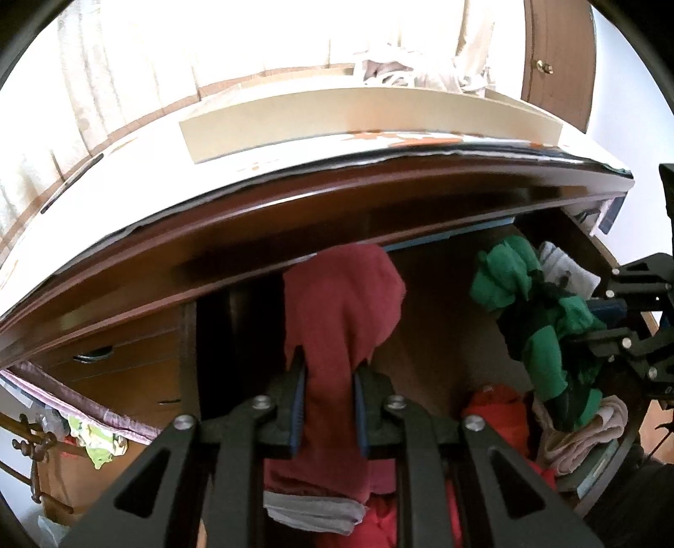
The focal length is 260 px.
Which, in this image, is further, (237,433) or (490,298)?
(490,298)

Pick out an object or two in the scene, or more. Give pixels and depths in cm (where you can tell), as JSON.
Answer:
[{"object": "beige box", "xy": [235, 130], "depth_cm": 11.3}, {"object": "open drawer", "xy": [438, 329], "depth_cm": 21.9}, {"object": "dark red underwear", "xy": [341, 312], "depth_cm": 10.9}, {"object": "brass knob", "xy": [544, 66]}, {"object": "patterned cover", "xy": [378, 138], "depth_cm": 11.0}, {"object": "grey waistband", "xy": [312, 510]}]

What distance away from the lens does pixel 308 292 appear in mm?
113

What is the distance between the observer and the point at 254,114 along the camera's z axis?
10.9 centimetres

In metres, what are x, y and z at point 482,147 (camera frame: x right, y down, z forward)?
(0.087, -0.080, 0.111)

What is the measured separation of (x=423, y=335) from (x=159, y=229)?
0.693ft

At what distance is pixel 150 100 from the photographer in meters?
0.358

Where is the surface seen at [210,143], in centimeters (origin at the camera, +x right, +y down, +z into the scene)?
(-6.5, -8.0, 11.5)

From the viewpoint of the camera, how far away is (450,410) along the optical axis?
173mm

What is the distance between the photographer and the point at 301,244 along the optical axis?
12.7cm

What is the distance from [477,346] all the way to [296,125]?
22.5cm

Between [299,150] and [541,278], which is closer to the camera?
[299,150]

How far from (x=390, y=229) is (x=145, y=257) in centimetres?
12.3

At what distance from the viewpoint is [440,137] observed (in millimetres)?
118

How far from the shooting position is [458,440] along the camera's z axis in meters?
0.060

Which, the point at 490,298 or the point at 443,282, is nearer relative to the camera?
the point at 490,298

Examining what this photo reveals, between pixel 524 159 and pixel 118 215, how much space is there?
241mm

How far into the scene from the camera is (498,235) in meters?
0.287
